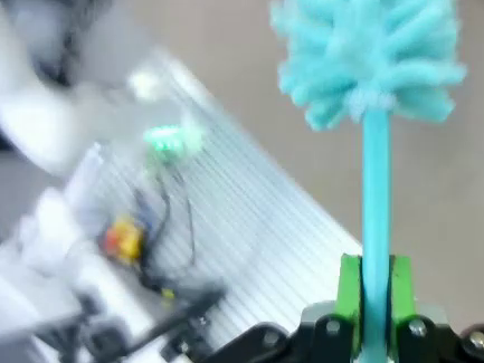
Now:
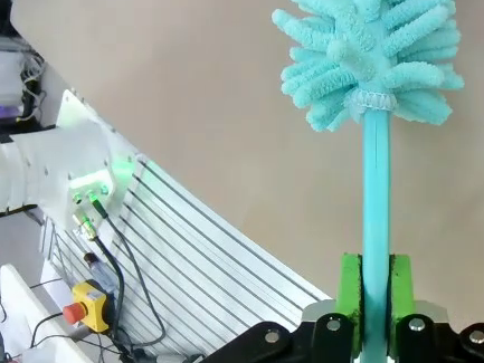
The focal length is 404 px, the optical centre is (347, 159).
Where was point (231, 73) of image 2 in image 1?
hidden
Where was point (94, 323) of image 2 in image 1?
[129, 248]
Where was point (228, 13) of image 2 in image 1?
hidden
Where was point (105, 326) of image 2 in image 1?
[138, 252]
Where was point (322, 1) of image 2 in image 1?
moved
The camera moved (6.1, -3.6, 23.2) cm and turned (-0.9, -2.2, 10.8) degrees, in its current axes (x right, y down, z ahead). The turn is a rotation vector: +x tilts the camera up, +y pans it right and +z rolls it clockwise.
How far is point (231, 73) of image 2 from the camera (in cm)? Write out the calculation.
Match in image 1: hidden, so can't triangulate
Depth ≈ 37.1 cm
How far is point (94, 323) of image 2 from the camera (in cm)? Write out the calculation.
Match in image 1: (129, 248)
Lens distortion: too large to triangulate
Depth ≈ 61.7 cm
